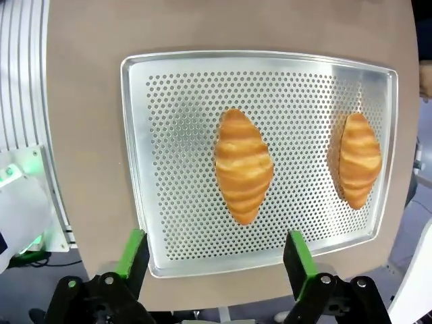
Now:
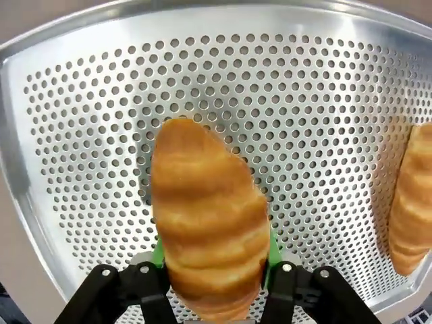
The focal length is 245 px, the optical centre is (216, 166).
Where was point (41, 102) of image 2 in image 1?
[157, 92]
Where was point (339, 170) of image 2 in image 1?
[305, 137]
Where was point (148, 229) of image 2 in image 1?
[208, 164]
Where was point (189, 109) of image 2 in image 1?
[236, 103]
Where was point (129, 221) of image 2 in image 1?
[199, 159]
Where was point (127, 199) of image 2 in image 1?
[201, 146]
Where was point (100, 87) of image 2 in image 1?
[195, 89]
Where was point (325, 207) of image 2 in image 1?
[299, 157]
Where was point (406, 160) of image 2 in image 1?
[344, 133]
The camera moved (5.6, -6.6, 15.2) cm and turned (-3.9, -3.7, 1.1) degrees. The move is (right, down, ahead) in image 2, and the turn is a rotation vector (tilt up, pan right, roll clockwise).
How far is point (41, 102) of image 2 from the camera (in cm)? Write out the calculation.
In image 1: (157, 92)
Lens distortion: too large to triangulate
Depth ~ 12.1 cm
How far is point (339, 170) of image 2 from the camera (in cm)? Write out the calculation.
In image 1: (305, 137)
Lens distortion: too large to triangulate
Depth ~ 15.3 cm
